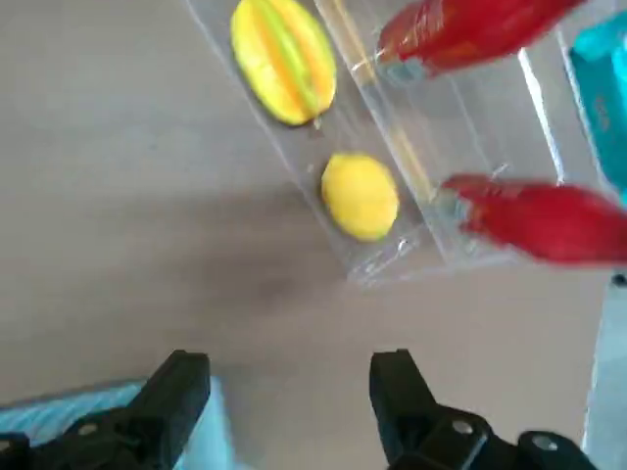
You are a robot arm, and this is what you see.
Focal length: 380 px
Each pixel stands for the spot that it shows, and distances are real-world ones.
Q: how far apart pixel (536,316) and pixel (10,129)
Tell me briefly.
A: Straight line: 23.4 in.
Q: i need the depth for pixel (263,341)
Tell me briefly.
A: Its depth is about 15.6 in.
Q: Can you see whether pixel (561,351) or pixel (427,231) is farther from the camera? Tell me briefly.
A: Pixel (561,351) is farther.
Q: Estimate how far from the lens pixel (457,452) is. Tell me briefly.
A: About 3.2 in from the camera.
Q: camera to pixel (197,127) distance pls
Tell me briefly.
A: Its depth is about 13.3 in.
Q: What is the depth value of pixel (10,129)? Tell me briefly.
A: About 11.9 in from the camera.
